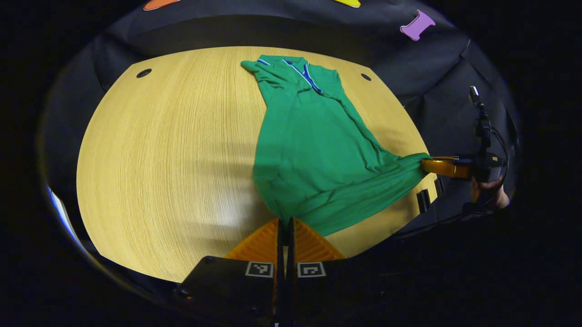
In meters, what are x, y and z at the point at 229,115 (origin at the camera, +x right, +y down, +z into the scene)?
(-0.106, -0.102, 0.227)

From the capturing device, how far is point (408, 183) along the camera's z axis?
26.2 cm

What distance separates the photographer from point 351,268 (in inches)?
2.08

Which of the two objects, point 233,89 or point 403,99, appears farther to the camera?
point 403,99

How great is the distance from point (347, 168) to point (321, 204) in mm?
93

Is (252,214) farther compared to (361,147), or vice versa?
(361,147)

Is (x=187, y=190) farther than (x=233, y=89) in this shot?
No

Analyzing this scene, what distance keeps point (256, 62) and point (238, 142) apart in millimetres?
253

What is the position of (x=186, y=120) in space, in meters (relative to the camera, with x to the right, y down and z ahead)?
(-0.191, -0.095, 0.205)

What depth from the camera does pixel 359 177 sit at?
0.819 ft

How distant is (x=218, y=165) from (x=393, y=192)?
33.6cm

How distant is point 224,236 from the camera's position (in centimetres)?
17.2

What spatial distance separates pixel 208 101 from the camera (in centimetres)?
22.4

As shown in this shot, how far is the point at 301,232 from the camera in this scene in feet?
0.38

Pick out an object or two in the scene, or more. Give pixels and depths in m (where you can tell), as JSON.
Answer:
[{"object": "bench", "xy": [158, 150]}, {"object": "green shirt", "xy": [313, 150], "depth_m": 0.247}]

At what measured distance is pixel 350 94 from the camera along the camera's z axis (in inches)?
13.26

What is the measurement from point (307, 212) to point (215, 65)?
0.44m

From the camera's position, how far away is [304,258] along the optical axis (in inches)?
2.90
